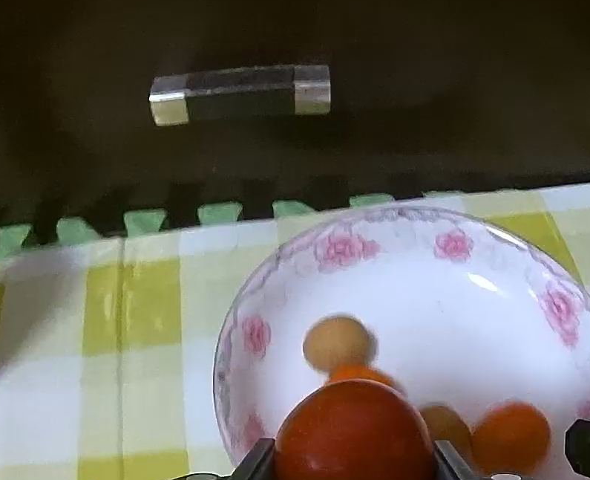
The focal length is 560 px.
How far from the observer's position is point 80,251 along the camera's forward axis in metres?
0.306

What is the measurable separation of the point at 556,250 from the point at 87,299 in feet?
0.861

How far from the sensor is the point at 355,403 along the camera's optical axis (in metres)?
0.121

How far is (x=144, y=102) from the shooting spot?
10.92 inches

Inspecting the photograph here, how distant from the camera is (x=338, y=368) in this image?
226 millimetres

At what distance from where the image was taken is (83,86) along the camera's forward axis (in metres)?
0.266

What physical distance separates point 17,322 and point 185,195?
0.395 feet

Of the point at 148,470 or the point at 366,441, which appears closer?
the point at 366,441

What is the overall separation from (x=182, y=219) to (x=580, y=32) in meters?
0.246

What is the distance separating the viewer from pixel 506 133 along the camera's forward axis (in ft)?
0.984

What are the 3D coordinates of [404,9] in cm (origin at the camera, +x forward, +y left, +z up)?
(24.8, -4.9, 11.3)

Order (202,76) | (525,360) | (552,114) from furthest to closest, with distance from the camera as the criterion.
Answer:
1. (552,114)
2. (202,76)
3. (525,360)

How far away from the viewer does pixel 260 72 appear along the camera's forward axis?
265 mm

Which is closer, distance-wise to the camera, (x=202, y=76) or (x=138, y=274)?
(x=202, y=76)

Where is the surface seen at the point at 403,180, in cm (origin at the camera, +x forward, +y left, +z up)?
(32.2, -6.3, 3.6)

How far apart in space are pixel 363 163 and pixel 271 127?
57mm

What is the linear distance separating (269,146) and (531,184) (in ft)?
0.539

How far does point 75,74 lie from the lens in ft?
0.856

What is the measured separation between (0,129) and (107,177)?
0.071m

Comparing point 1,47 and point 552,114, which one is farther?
point 552,114

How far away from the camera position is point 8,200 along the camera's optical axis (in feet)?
1.019

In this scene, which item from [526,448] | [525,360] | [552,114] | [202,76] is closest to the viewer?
[526,448]

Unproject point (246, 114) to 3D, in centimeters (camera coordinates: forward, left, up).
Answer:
(26.9, 2.5, 6.2)
